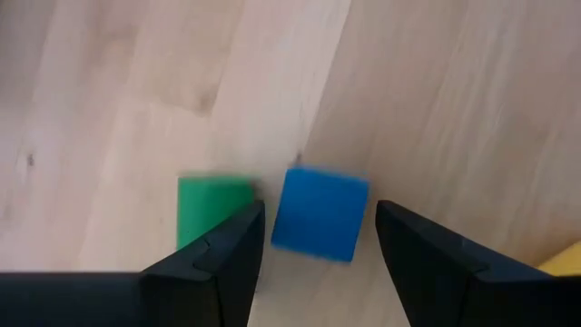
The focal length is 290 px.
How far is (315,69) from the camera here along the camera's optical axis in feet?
0.43

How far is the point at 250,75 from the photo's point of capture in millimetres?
133

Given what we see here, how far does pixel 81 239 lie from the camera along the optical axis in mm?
146

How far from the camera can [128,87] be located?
0.14 metres

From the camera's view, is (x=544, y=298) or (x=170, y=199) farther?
(x=170, y=199)

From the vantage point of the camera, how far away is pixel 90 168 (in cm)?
14.4

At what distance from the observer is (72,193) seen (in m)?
0.15

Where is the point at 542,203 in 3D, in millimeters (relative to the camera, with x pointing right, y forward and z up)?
(103, 120, -15)

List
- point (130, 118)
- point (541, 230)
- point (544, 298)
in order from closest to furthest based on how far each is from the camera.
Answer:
point (544, 298)
point (541, 230)
point (130, 118)

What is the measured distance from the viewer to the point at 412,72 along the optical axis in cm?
12.5

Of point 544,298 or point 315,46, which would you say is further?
point 315,46

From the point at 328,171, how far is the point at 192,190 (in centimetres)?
5.8

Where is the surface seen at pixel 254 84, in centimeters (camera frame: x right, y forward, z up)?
(-1.7, 13.3, 3.7)

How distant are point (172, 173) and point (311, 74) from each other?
7.9 cm

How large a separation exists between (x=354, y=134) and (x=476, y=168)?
5.3cm

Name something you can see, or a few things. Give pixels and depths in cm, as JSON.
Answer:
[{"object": "blue cube", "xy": [320, 213], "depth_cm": 10.1}]

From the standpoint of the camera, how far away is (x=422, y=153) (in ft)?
0.41

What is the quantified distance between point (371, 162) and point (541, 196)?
71 mm
